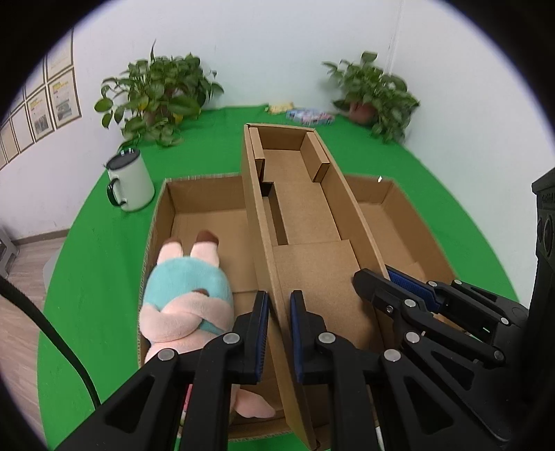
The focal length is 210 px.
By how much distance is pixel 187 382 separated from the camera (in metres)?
0.063

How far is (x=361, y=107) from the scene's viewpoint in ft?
2.644

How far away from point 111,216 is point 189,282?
0.342 meters

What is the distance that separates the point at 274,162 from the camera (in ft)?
0.715

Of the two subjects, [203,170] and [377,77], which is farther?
[377,77]

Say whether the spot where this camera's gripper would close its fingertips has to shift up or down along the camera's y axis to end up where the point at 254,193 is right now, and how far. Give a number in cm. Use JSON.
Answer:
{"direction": "up", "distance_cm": 6.9}

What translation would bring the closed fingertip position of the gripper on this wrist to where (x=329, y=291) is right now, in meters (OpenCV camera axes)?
(0.036, 0.002, 0.018)

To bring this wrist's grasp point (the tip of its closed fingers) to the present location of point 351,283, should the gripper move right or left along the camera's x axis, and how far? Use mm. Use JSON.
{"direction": "right", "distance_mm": 55}

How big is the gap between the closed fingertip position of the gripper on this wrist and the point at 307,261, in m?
0.040

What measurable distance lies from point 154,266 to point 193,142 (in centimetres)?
51.0

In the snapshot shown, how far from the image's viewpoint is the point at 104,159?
2.682 ft

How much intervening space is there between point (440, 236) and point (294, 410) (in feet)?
1.788

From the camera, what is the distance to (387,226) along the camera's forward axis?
1.340 feet

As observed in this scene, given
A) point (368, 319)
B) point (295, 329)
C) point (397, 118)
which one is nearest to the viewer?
point (295, 329)

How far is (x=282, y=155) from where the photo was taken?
0.226m

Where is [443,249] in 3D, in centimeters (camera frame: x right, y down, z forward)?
(40.1, 2.2, 41.0)

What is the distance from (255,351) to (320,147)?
20.1cm

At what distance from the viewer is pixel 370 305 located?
0.149 meters

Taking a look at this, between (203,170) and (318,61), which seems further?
(318,61)

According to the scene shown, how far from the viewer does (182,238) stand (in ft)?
1.082

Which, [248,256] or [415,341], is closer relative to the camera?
[415,341]

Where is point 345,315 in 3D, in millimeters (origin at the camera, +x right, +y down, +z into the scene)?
(47, 53, 142)

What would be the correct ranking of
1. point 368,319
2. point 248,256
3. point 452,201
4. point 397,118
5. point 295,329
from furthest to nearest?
point 397,118, point 452,201, point 248,256, point 368,319, point 295,329

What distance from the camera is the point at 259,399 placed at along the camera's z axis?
163 millimetres

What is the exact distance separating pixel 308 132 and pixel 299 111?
73.3 cm

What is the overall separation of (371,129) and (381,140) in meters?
0.068

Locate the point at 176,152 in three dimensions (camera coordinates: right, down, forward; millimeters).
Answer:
(-303, -260, 540)
